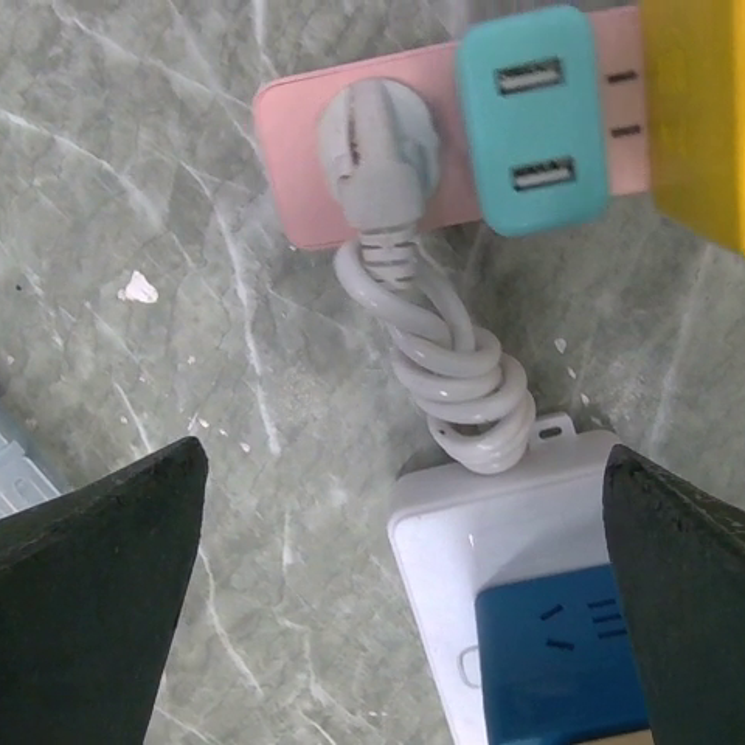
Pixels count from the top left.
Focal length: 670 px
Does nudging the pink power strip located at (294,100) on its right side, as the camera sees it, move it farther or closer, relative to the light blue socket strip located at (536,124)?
farther
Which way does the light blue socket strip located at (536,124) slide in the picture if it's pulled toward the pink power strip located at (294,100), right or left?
left
